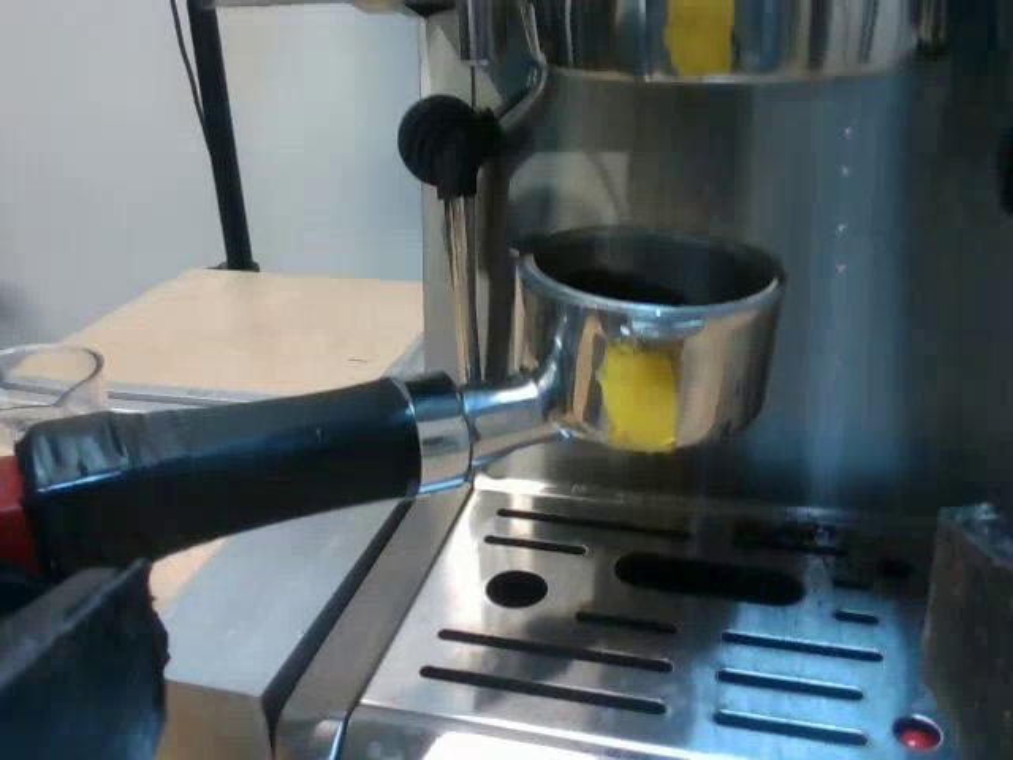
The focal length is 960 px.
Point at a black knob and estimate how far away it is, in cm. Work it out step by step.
Location: (443, 140)
Edge pixels: (403, 114), (481, 163)
Span in the image = sqrt((481 - 403)^2 + (163 - 114)^2) = 92 px
Real span: about 2.8 cm
Distance from the camera = focal length * real span / span in the image = 960 * 2.8 / 92 = 29.2 cm
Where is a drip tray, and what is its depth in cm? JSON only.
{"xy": [633, 632], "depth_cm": 27.8}
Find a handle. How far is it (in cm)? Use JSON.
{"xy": [238, 459], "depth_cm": 18.4}
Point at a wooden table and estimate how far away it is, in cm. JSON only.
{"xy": [254, 325], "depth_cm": 67.5}
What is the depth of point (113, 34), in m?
1.240
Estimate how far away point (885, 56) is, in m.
0.200
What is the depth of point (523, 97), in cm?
29.6
